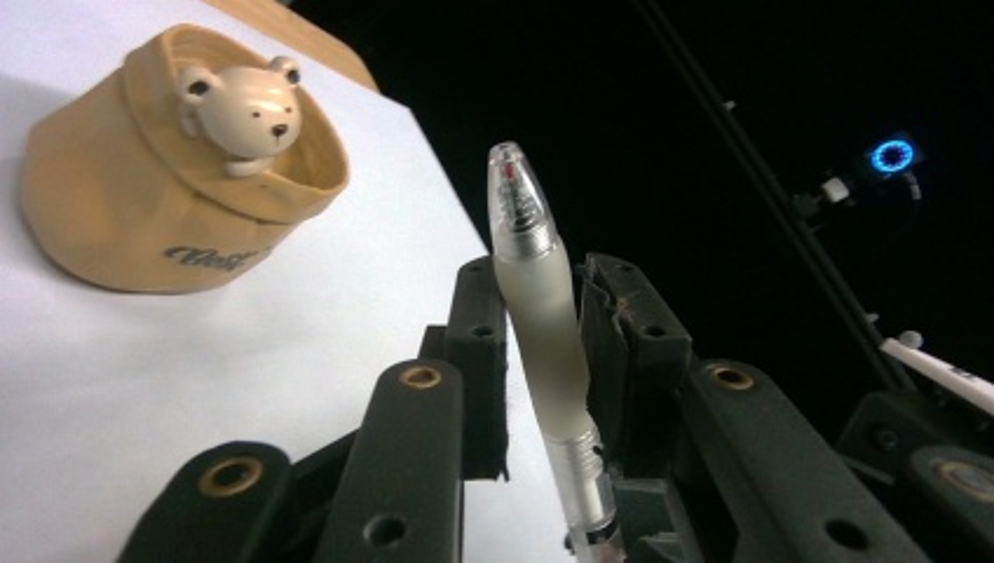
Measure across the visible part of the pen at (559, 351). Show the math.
Actual span: about 1.1 cm
Edges: (524, 361), (583, 346)
Apparent span = sqrt((583 - 524)^2 + (361 - 346)^2) = 61 px
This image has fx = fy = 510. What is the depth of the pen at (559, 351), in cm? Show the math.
Distance from the camera = focal length * actual span / apparent span = 510 * 1.1 / 61 = 9.2 cm
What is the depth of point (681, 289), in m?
1.046
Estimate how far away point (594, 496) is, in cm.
10.7
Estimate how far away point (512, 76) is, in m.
1.194
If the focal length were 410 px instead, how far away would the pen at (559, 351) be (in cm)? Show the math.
Distance from the camera = focal length * actual span / apparent span = 410 * 1.1 / 61 = 7.4 cm
